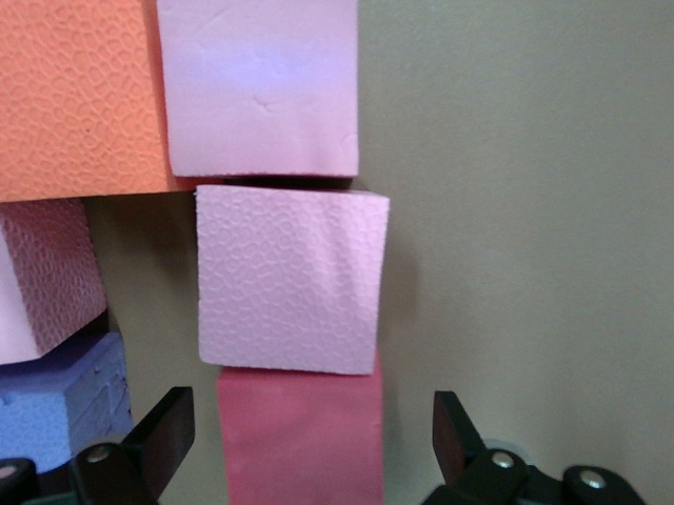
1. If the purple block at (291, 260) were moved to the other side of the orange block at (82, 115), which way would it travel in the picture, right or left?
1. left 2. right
1. left
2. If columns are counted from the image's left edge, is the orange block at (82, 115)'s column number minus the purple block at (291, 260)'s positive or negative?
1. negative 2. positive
1. negative
